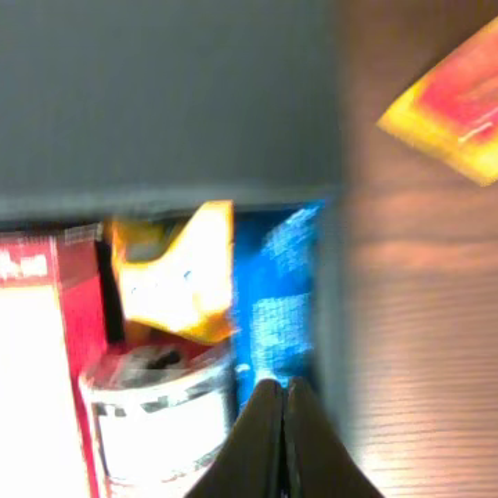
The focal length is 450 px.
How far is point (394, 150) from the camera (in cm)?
23.6
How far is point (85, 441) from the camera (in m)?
0.21
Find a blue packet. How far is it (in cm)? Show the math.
Position in the image: (275, 235)
Edge pixels: (232, 303), (312, 308)
Span in the image = sqrt((312 - 232)**2 + (308 - 303)**2) = 80 px
Actual span ~ 3.7 cm
Distance from the camera = focal length * actual span / span in the image = 450 * 3.7 / 80 = 20.8 cm
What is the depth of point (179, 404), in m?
0.19
